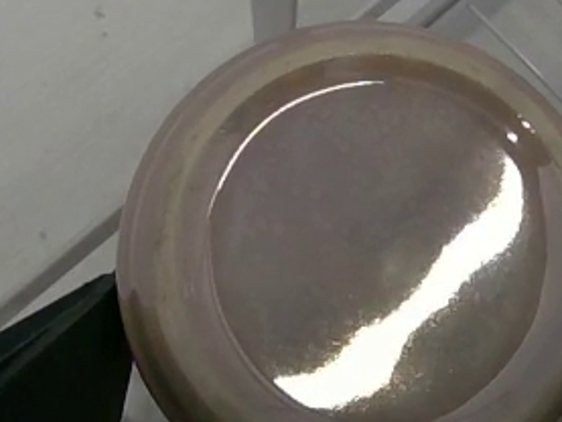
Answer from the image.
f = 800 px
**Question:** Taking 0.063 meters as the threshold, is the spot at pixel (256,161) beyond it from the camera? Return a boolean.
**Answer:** true

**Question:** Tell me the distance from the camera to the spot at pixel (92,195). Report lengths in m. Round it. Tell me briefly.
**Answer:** The depth of the spot at pixel (92,195) is 0.29 meters.

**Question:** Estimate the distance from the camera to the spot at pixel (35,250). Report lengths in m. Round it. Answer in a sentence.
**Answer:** The estimated depth of the spot at pixel (35,250) from the camera is 0.29 meters.

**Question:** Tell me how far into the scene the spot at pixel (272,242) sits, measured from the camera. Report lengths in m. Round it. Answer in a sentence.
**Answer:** From the lens, the spot at pixel (272,242) is about 0.12 meters away.

